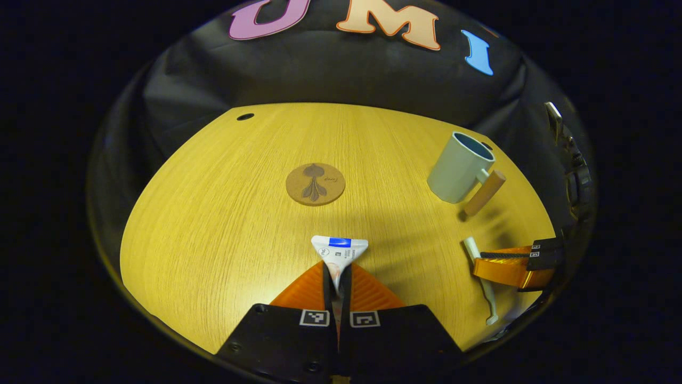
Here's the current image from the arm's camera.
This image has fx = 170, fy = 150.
**Question:** What is the distance between the camera and the round cork coaster at x=315, y=184?
A) 8.8in B) 5.1in
**Answer:** A

**Question:** What is the distance between the camera and the round wooden table at x=223, y=213?
A) 5.0in B) 7.1in C) 3.6in D) 10.0in
**Answer:** B

**Question:** What is the distance between the camera and point x=311, y=91?
A) 29.4in B) 10.5in C) 17.5in
**Answer:** C

**Question:** What is the distance between the camera and the white toothpaste tube at x=339, y=250?
A) 25.4in B) 54.8in C) 11.8in D) 5.4in
**Answer:** D

